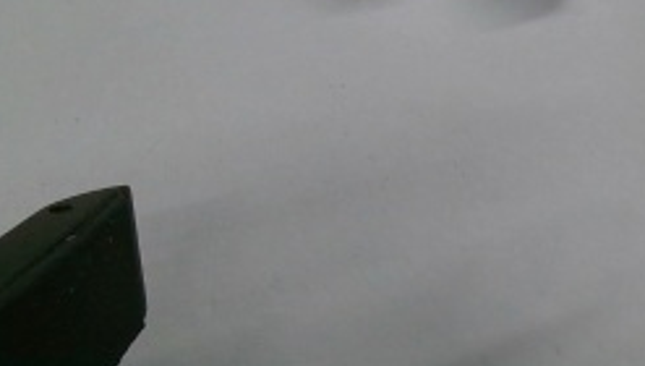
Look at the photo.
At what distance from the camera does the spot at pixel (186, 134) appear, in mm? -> 140 mm or so.
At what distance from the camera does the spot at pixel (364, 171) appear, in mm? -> 139 mm or so.
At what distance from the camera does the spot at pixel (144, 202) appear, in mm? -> 130 mm or so.
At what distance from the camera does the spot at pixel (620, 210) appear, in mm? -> 138 mm or so.
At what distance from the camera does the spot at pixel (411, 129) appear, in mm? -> 146 mm or so.
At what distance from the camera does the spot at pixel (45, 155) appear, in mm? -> 134 mm or so.
